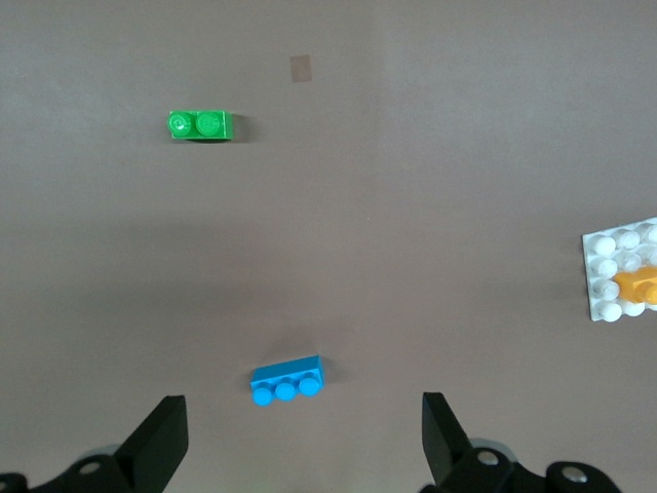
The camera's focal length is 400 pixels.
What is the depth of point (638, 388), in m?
0.587
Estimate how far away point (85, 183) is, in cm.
50.4
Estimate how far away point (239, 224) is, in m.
0.520
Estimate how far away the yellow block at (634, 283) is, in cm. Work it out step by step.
True size ≈ 4.2 cm
Opposite edges: (634, 271), (634, 303)
Size in pixels = 303 - 271 = 32 px
Distance = focal length · true size / size in pixels = 400 · 4.2 / 32 = 52.5 cm
